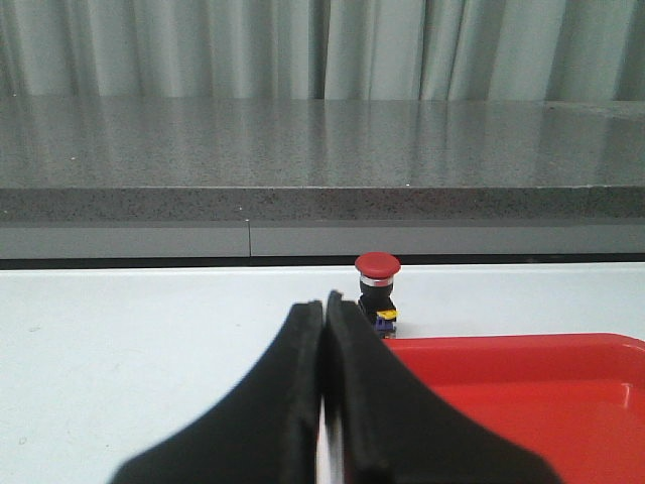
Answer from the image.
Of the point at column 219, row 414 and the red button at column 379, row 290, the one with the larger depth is the red button at column 379, row 290.
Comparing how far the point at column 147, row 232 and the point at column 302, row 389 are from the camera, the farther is the point at column 147, row 232.
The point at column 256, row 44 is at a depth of one hundred seven centimetres.
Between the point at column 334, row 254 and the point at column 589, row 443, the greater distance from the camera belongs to the point at column 334, row 254.
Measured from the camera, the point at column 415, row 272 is fifty-six centimetres away.
